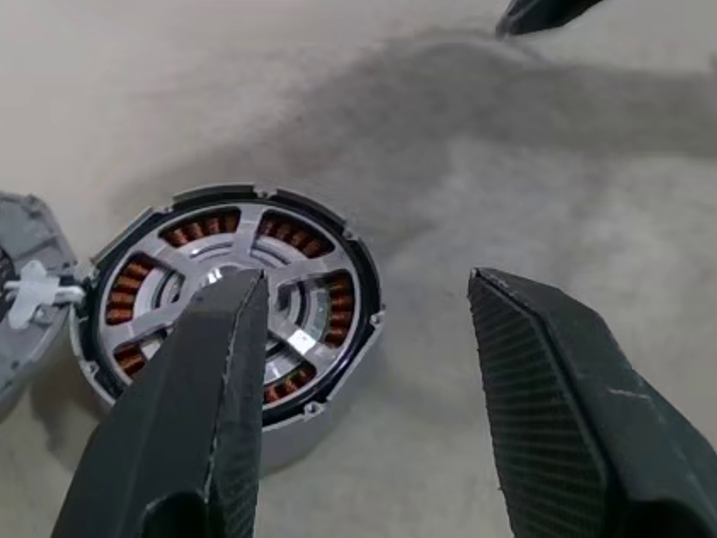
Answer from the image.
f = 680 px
* **farther target (the spot at (402, 29), the spot at (155, 337)):** The spot at (402, 29)
* **sensor-to-spot at (285, 244) distance:** 0.217 metres
* **the spot at (634, 406)-the spot at (36, 246) closer to camera:** The spot at (634, 406)
* **the spot at (150, 152) z-depth:** 0.278 metres
* **the spot at (711, 193) depth value:** 0.271 metres
* **3D dist the spot at (634, 406) to the spot at (155, 337):** 0.151 metres
* **Euclidean the spot at (711, 193)–the spot at (402, 29):** 0.161 metres
